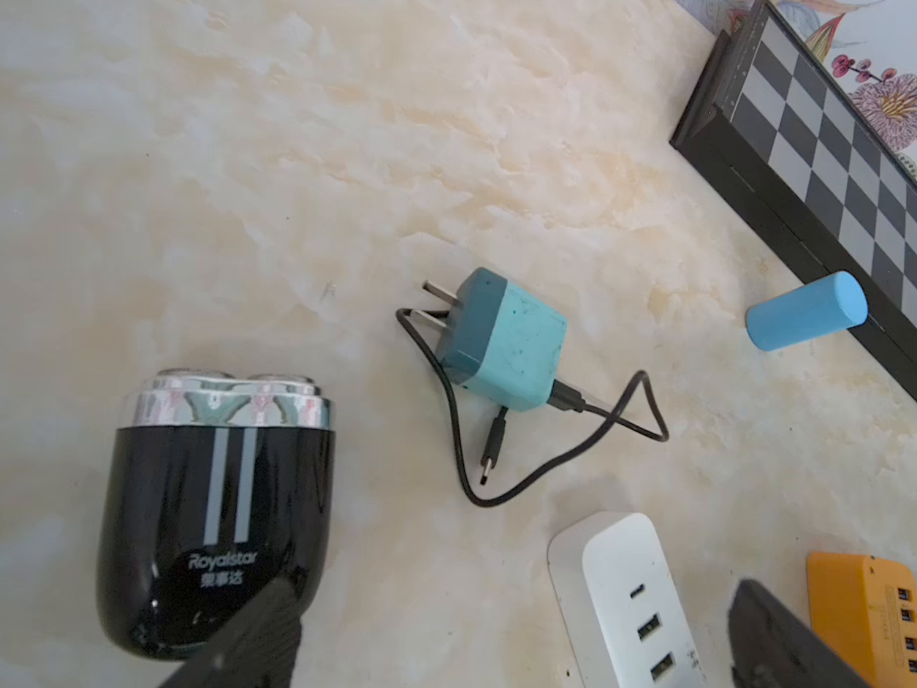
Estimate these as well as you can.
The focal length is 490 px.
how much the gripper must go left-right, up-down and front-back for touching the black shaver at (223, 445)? 79 mm left / 3 mm up / 43 mm forward
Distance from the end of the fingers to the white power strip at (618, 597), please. 108 mm
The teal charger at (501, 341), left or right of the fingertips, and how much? 6 mm left
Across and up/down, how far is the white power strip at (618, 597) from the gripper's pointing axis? 39 mm right / 80 mm down
